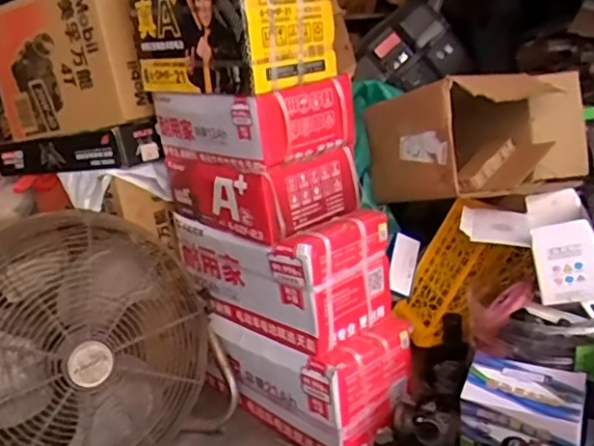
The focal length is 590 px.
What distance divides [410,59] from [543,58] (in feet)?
3.62

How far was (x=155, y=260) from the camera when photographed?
1114mm

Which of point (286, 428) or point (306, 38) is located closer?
point (306, 38)

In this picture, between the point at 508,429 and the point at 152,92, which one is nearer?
the point at 508,429

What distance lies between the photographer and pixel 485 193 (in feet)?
3.67

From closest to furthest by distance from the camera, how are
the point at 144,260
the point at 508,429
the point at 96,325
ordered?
the point at 508,429, the point at 96,325, the point at 144,260

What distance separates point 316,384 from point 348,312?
137 mm

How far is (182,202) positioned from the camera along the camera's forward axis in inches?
47.16

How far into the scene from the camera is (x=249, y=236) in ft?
3.43

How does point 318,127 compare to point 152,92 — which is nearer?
point 318,127

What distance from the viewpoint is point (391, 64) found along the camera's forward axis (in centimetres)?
190.5

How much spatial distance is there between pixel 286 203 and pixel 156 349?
0.53 m

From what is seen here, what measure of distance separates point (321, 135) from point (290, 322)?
1.104 ft

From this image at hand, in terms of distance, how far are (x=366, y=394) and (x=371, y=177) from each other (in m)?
0.52

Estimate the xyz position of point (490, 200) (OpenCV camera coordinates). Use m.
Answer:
(0.364, -0.043, 1.105)

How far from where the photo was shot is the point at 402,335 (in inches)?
42.85

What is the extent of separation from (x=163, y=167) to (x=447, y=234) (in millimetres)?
596

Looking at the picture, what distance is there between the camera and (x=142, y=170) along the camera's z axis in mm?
1200

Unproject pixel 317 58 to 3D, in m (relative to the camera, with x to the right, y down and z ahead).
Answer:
(0.035, -0.280, 1.004)

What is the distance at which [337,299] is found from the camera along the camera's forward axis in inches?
40.12

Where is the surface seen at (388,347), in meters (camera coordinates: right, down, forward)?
(0.164, 0.223, 1.060)

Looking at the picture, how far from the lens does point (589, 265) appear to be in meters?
0.92

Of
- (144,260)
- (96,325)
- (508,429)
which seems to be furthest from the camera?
(144,260)
